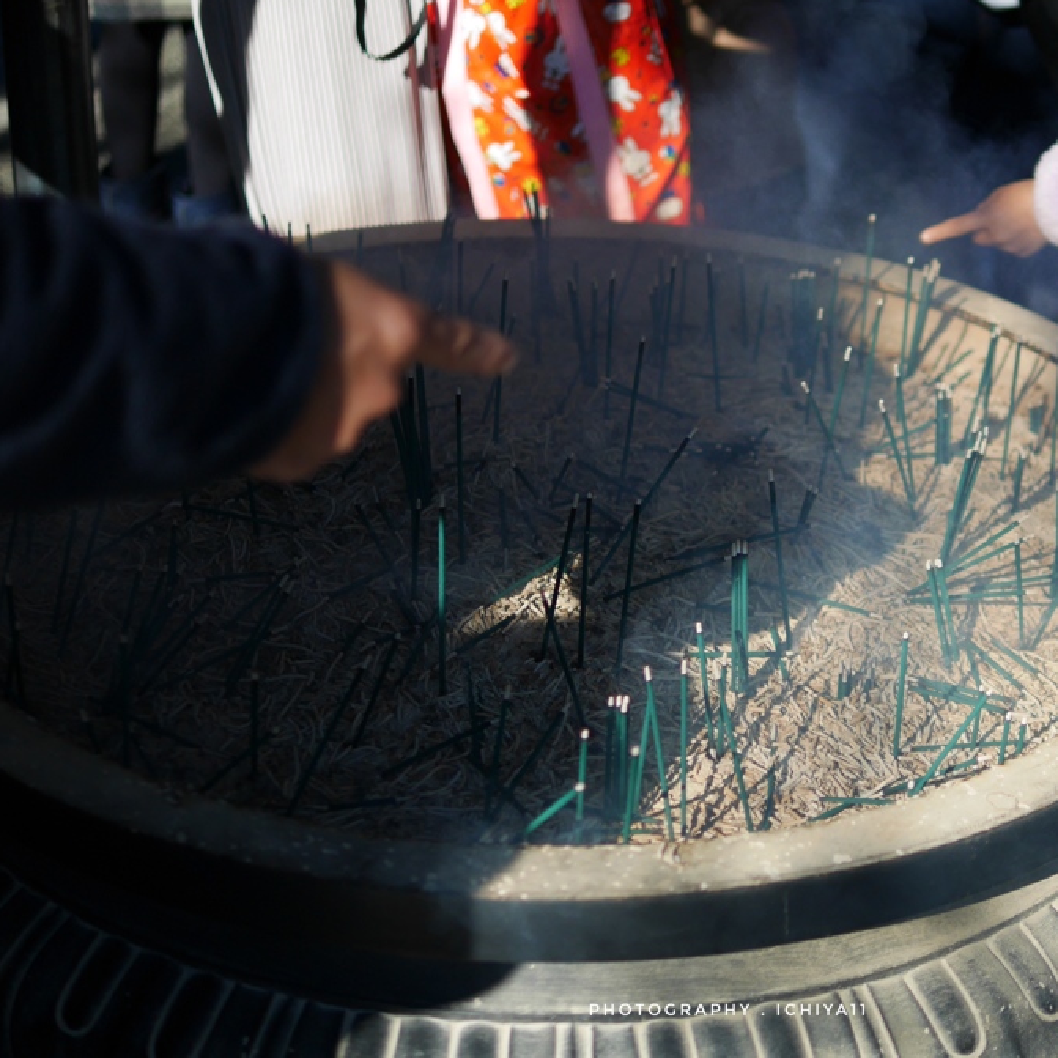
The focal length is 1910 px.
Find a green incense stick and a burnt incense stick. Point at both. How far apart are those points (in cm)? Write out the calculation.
Green incense stick: at (628, 588), depth ~ 113.0 cm
Burnt incense stick: at (441, 595), depth ~ 106.7 cm
Gap in the image plane ~ 10.1 cm
Depth gap = 113.0 - 106.7 = 6.3 cm
Total distance = sqrt(gap in the image plane**2 + depth gap**2) = sqrt(10.1**2 + 6.3**2) = 11.9 cm
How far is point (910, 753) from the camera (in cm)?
111.2
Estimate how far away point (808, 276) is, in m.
1.451
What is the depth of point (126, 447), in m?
0.771
